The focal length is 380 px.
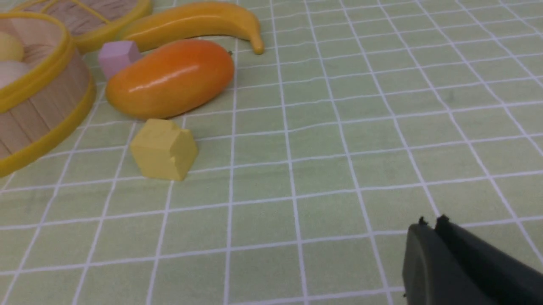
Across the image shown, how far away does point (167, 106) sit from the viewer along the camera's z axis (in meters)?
0.355

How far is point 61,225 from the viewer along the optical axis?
29.0cm

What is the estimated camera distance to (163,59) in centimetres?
35.0

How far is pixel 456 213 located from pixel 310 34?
295 mm

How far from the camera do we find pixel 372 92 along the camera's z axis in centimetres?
37.3

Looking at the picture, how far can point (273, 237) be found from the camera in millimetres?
264

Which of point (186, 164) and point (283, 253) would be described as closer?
point (283, 253)

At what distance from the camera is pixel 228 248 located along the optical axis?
261 mm

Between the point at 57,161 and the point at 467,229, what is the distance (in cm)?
33.6

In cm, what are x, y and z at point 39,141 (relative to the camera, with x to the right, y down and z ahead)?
(-21.6, -1.6, 34.7)

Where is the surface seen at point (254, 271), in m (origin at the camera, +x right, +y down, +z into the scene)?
(-0.016, 0.072, 0.247)

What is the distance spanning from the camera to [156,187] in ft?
1.014

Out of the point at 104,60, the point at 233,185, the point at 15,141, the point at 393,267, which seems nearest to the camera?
the point at 393,267

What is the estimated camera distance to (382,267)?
0.240 m

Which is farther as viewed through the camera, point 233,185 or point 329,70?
point 329,70

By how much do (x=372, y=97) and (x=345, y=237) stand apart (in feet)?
0.534

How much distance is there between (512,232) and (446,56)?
222 mm

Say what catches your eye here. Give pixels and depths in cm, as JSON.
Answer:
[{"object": "basket", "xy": [42, 105], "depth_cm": 34.0}]
